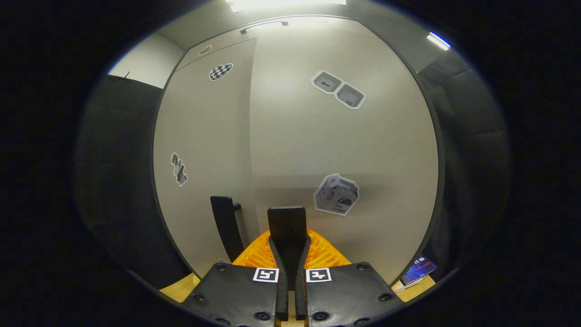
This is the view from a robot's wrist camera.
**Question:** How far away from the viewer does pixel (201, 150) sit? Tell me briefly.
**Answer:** It's roughly 181 mm from the lens.

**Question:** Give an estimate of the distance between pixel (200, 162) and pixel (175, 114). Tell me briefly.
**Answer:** About 133 mm, straight-line.

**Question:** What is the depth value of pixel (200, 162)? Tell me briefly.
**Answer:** The depth is 182 mm.

